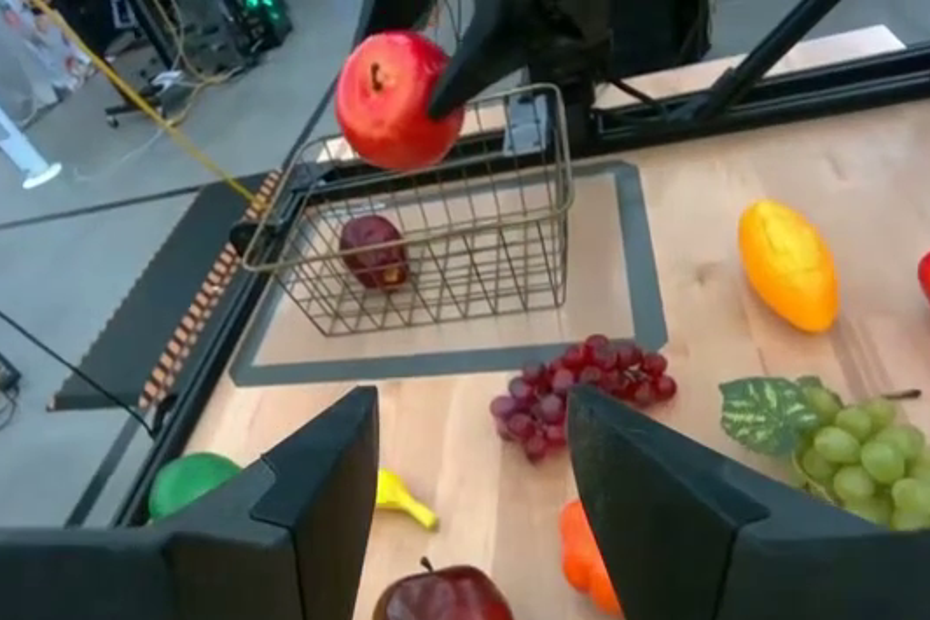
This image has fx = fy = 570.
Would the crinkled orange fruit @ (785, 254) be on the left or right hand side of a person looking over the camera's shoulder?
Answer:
right
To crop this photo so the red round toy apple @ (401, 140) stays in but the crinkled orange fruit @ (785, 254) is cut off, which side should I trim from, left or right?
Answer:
right
